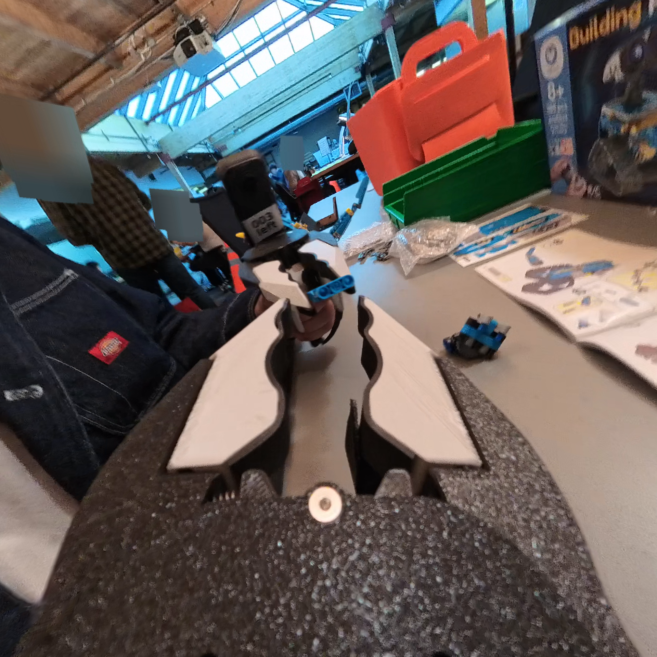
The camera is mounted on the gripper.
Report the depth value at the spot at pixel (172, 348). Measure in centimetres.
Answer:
42.3 centimeters.
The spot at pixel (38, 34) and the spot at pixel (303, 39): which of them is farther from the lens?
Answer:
The spot at pixel (303, 39).
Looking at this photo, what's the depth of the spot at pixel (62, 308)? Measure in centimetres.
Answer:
28.6 centimeters.
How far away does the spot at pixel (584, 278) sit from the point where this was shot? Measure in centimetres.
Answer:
28.0 centimeters.
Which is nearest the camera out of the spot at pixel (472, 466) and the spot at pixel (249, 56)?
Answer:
The spot at pixel (472, 466).
